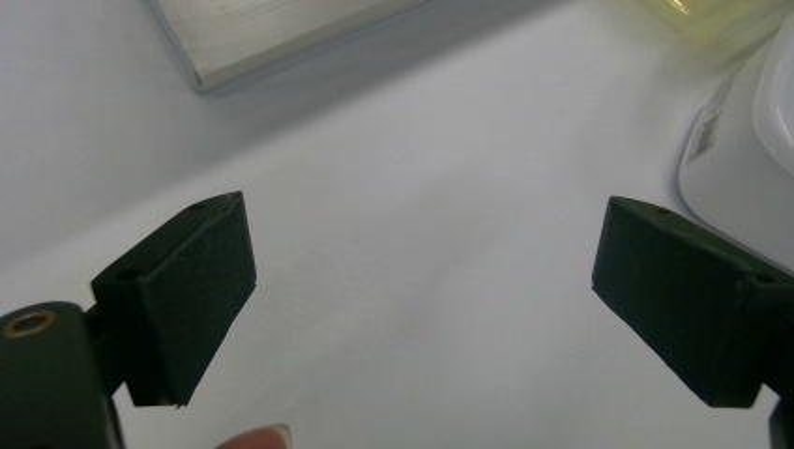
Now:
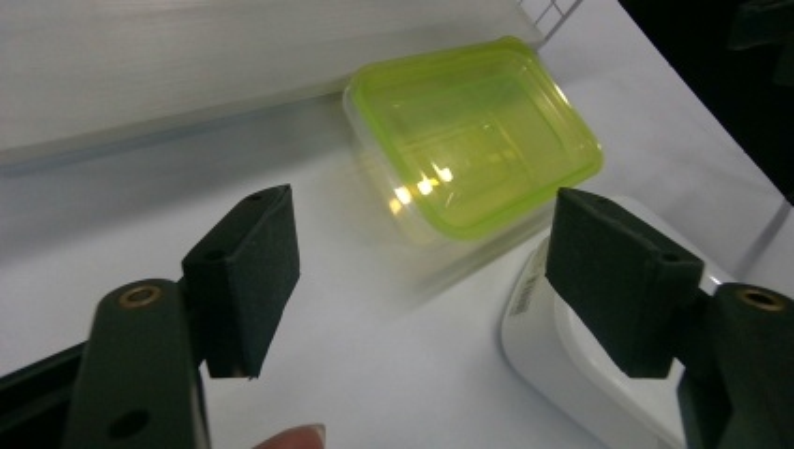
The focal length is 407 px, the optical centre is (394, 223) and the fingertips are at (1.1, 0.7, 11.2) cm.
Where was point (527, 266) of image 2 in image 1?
[702, 111]
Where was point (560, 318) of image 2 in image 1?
[762, 127]
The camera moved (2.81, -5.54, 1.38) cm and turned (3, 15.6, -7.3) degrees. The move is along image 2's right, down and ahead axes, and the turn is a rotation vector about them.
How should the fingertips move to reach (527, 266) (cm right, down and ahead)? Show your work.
Match in image 1: (702, 111)
Lens distortion: small
Corrected for the turn = (702, 111) rotated by (-3, -15.6, 7.3) degrees = (561, 175)
Shift in y = 175 - 266 = -91 px
Pixels from centre = 175 - 223 = -48 px
Depth = (focal length × move down - pixels from centre × move ahead) / shift = (407 × (-5.54) - (-48) × 1.38) / (-91) = (-2254.78 - (-66.24)) / (-91) = -2188.54 / (-91) = 24.0 cm
Right of the camera = (x - centre x) × depth / focal length = (527 - 394) × 24.0 / 407 = 7.8 cm
Down from the camera = (y - centre y) × depth / focal length = (266 - 223) × 24.0 / 407 = 2.5 cm
From the fingertips = (right, down, depth) - fingertips = (7.8, 2.5, 24.0) - (1.1, 0.7, 11.2) = (6.7, 1.8, 12.8) cm
Would closing now pinch that exact spot? no
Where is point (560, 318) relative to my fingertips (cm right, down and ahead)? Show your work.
Match in image 1: (762, 127)
Lens distortion: small
Corrected for the turn = (762, 127) rotated by (-3, -15.6, 7.3) degrees = (601, 196)
Shift in y = 196 - 318 = -122 px
Pixels from centre = 196 - 223 = -27 px
Depth = (focal length × move down - pixels from centre × move ahead) / shift = (407 × (-5.54) - (-27) × 1.38) / (-122) = (-2254.78 - (-37.26)) / (-122) = -2217.52 / (-122) = 18.2 cm
Right of the camera = (x - centre x) × depth / focal length = (560 - 394) × 18.2 / 407 = 7.4 cm
Down from the camera = (y - centre y) × depth / focal length = (318 - 223) × 18.2 / 407 = 4.2 cm
From the fingertips = (right, down, depth) - fingertips = (7.4, 4.2, 18.2) - (1.1, 0.7, 11.2) = (6.3, 3.5, 7.0) cm
Would closing now pinch that exact spot? no
